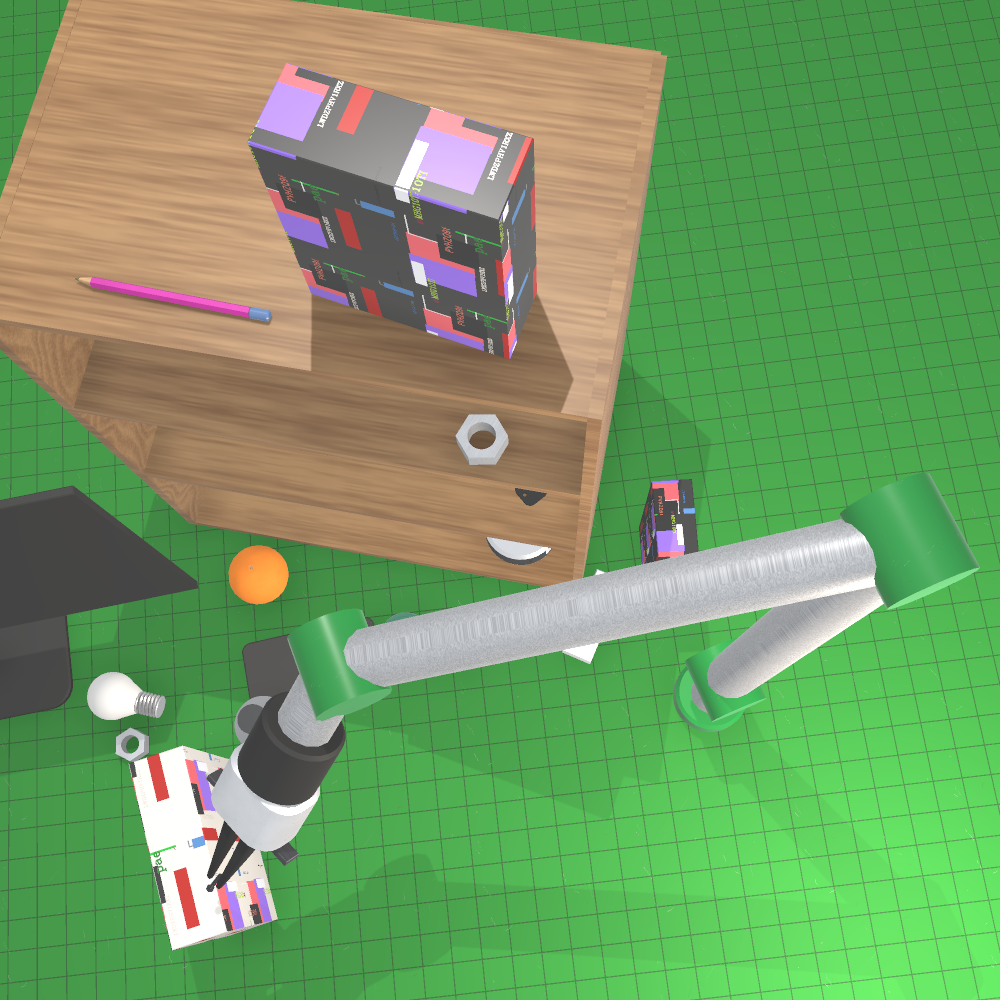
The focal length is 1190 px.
camera to the box seen at 190,850 longer than camera to the bulb seen at 121,698? True or false?
false
If you stretched a string from the bulb seen at 121,698 straight to the nut seen at 476,426, how long would it be (feet)? Round it.
2 ft
How far is the surface at 684,668 from me, looking through this camera (feet)? Round it.
4 ft
